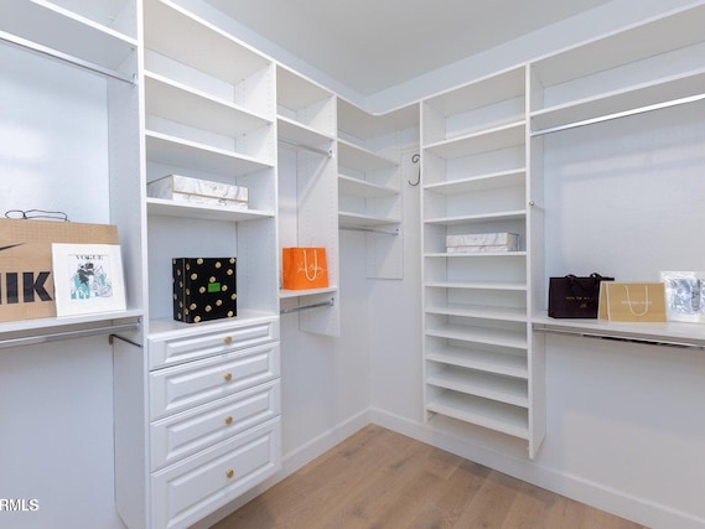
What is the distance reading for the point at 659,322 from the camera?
1.68 meters

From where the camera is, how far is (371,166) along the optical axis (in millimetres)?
2792

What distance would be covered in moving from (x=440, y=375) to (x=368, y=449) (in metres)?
0.80

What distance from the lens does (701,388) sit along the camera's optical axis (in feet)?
5.70

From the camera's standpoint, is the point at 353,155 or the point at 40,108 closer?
the point at 40,108

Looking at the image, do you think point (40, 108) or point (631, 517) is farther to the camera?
point (631, 517)

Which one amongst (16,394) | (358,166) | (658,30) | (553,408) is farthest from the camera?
(358,166)

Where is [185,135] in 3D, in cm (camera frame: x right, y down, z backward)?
(-84, -65, -176)

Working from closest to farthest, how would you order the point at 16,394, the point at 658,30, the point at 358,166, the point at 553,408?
the point at 16,394
the point at 658,30
the point at 553,408
the point at 358,166

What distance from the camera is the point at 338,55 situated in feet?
7.86

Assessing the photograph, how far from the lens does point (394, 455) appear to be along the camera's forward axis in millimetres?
2507

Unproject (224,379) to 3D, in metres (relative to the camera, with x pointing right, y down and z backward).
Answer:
(-0.55, 0.49, -1.50)

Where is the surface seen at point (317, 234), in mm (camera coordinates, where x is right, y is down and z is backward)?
(-216, -185, -2180)

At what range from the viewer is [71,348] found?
4.66 feet

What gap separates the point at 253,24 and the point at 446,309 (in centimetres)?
209

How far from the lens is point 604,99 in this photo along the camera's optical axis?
170cm

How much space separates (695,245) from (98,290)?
8.63 ft

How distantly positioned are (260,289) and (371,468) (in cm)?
147

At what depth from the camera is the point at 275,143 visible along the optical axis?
175 cm

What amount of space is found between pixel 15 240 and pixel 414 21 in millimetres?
2203

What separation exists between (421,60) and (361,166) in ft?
2.76

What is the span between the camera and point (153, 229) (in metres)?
1.64

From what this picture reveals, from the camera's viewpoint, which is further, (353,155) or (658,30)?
(353,155)
